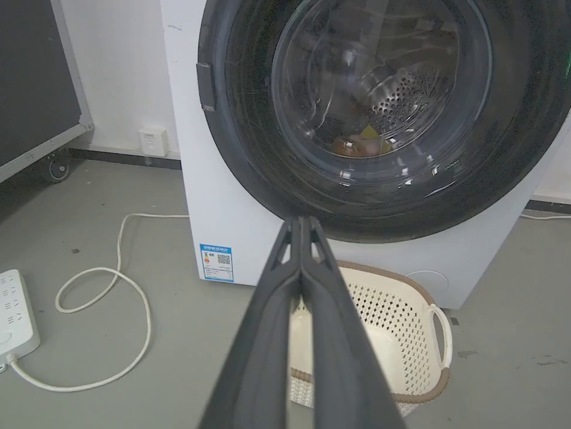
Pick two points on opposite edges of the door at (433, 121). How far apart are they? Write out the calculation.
True span ~ 49.1 cm
Opposite edges: (207, 121), (563, 121)
Span in pixels = 563 - 207 = 356 px
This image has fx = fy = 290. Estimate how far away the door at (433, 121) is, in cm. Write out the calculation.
Depth = focal length * true span / span in pixels = 290 * 49.1 / 356 = 40.0 cm
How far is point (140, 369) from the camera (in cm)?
53.7
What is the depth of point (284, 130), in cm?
47.9
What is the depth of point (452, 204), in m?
0.46
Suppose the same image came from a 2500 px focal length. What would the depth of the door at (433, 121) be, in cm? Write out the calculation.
Depth = focal length * true span / span in pixels = 2500 * 49.1 / 356 = 344.8 cm
